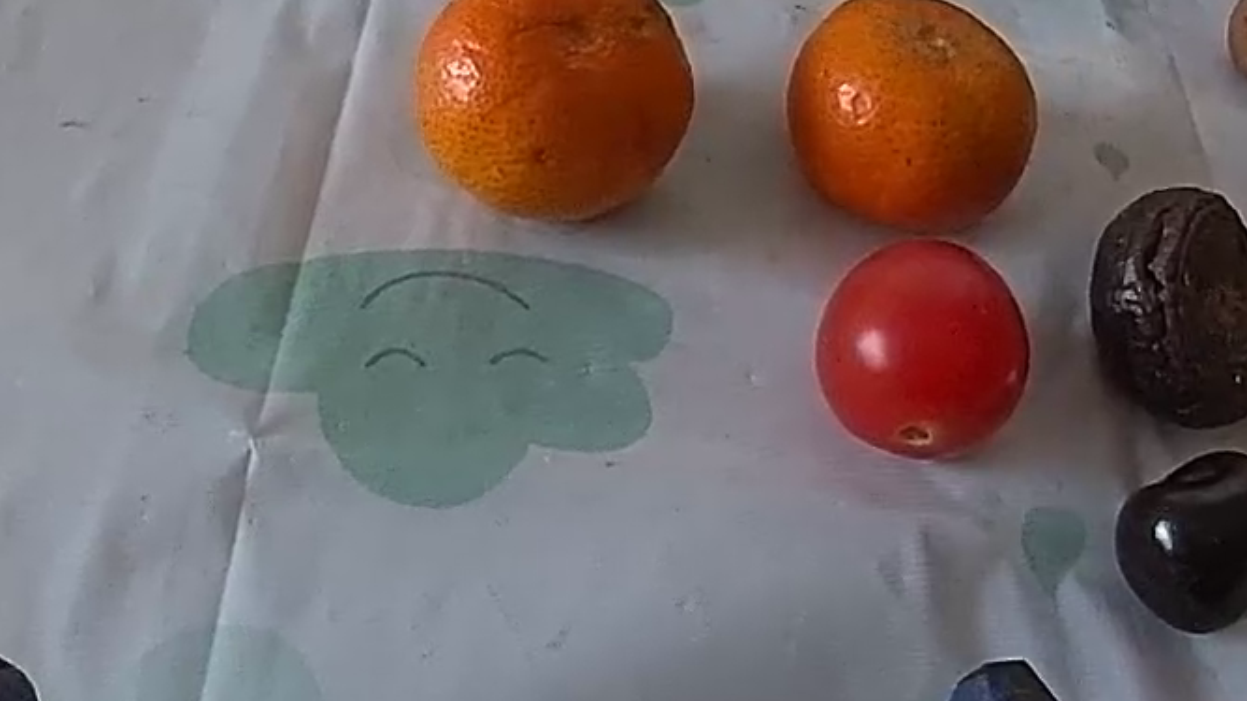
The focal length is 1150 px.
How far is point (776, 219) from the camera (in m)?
0.184
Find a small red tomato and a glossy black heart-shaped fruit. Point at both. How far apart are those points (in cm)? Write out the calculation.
Small red tomato: at (926, 350), depth ≈ 14.5 cm
Glossy black heart-shaped fruit: at (1206, 528), depth ≈ 13.5 cm
Difference in the image plane ≈ 4.7 cm
Depth difference = 14.5 - 13.5 = 1.0 cm
Total distance = √(difference in the image plane² + depth difference²) = √(4.7² + 1.0²) = 4.8 cm
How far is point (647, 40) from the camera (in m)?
0.164
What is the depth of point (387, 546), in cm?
15.0
